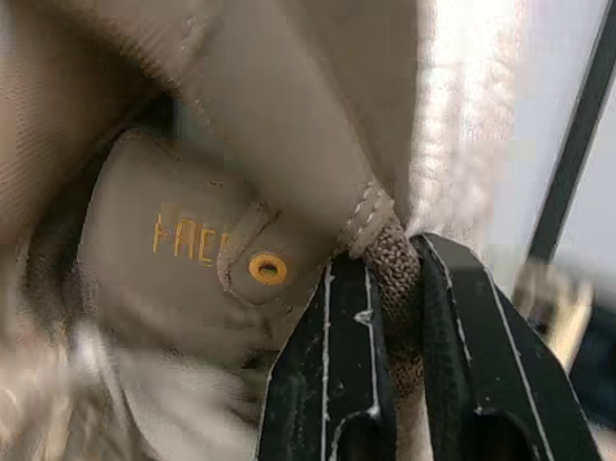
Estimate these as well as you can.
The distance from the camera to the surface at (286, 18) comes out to 71 millimeters.
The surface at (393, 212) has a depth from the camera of 82 millimeters.
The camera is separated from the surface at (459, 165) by 94 millimeters.
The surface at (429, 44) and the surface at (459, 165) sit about 24 millimeters from each other.
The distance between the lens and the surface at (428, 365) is 80 millimeters.
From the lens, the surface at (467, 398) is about 62 millimeters away.
